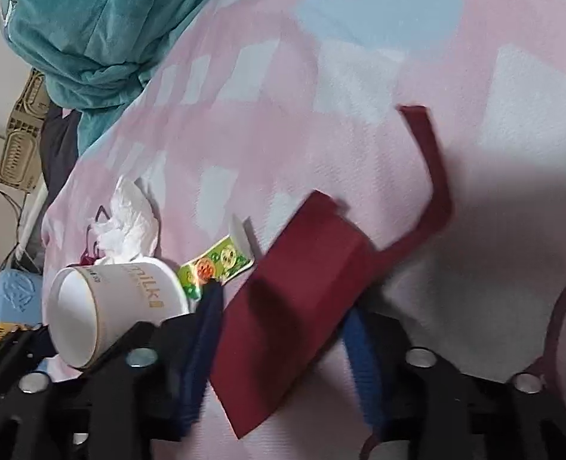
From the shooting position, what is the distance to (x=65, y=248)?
36.4 cm

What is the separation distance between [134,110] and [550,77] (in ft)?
1.141

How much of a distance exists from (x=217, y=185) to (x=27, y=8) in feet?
0.916

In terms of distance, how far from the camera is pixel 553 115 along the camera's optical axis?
0.078 m

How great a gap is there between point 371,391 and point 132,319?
12.6 cm

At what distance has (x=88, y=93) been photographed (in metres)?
0.357

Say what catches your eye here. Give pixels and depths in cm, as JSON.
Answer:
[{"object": "blue box", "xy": [12, 303], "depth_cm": 80.5}, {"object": "dark red paper wrapper", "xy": [305, 297], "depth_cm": 11.8}]

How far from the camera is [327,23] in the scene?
0.139m

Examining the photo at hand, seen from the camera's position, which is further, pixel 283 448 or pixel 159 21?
pixel 159 21

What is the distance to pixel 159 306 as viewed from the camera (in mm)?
179

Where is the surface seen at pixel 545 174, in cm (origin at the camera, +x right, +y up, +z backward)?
(6.9, 1.3, -7.8)

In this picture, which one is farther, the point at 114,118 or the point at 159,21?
the point at 114,118

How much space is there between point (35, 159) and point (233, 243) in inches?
31.86

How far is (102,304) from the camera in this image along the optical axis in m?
0.153

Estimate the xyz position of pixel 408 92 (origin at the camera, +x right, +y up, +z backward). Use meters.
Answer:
(0.042, 0.045, -0.110)

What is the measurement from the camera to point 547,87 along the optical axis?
79 millimetres

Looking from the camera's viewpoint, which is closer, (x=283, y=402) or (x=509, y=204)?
(x=509, y=204)

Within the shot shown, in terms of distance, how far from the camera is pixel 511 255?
0.269 feet
